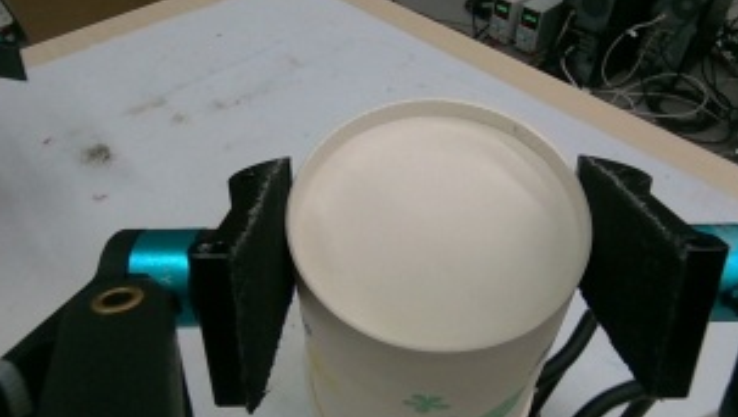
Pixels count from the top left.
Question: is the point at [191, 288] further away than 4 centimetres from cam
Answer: Yes.

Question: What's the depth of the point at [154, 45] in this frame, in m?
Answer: ~0.586 metres.

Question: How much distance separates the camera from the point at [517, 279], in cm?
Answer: ~9.1 centimetres.

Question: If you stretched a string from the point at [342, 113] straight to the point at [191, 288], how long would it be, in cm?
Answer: ~42.8 centimetres.

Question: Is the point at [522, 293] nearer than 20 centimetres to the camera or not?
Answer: Yes.

